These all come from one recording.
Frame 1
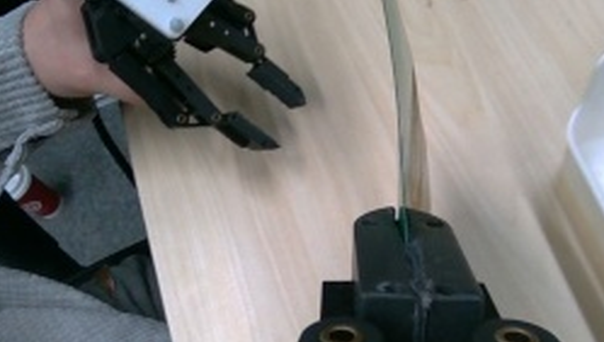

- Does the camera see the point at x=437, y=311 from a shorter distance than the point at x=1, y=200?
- yes
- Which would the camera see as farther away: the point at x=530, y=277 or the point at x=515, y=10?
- the point at x=515, y=10
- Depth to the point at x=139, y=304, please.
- approximately 18.9 inches
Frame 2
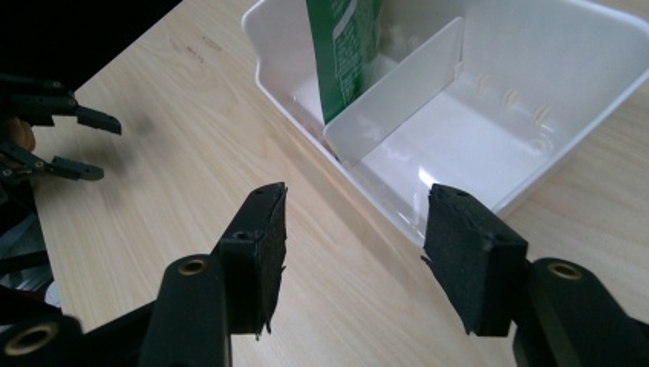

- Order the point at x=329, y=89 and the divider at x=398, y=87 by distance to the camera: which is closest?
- the point at x=329, y=89
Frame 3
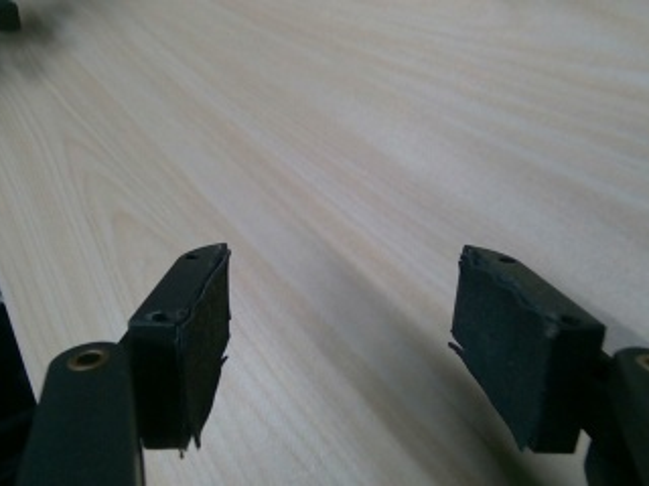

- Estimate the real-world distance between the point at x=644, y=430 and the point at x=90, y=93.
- approximately 11.8 inches
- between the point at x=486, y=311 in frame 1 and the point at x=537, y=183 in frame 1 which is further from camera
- the point at x=537, y=183 in frame 1
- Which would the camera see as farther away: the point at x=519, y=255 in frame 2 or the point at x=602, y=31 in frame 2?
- the point at x=602, y=31 in frame 2
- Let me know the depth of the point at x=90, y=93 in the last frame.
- approximately 10.3 inches
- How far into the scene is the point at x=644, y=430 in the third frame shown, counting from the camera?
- approximately 2.2 inches
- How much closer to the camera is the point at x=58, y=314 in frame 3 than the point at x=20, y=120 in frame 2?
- 5.7 inches
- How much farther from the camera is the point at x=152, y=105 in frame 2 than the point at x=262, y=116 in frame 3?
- 8.3 inches
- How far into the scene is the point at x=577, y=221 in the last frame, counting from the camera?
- approximately 5.0 inches
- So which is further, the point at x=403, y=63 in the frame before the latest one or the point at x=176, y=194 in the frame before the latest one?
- the point at x=176, y=194 in the frame before the latest one
